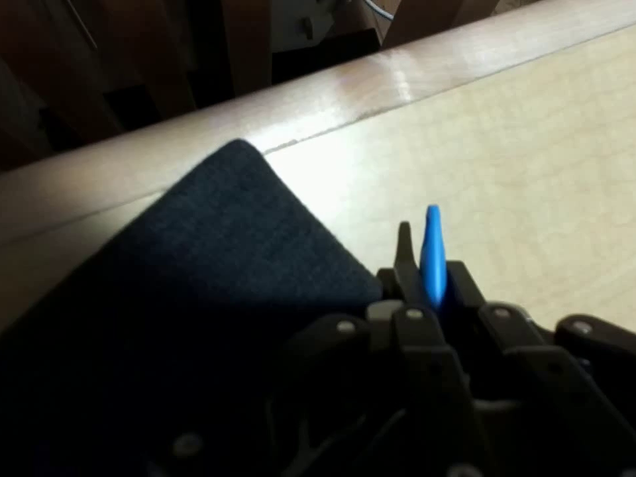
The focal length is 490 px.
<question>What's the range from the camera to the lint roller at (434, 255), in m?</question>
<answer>0.163 meters</answer>
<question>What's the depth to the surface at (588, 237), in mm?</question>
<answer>198 millimeters</answer>
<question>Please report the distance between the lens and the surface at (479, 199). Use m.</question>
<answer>0.190 meters</answer>
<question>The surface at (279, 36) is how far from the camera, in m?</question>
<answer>0.831 meters</answer>
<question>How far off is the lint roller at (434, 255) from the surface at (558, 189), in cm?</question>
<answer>7.3 centimeters</answer>
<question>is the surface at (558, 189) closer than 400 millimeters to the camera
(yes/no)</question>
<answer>Yes</answer>
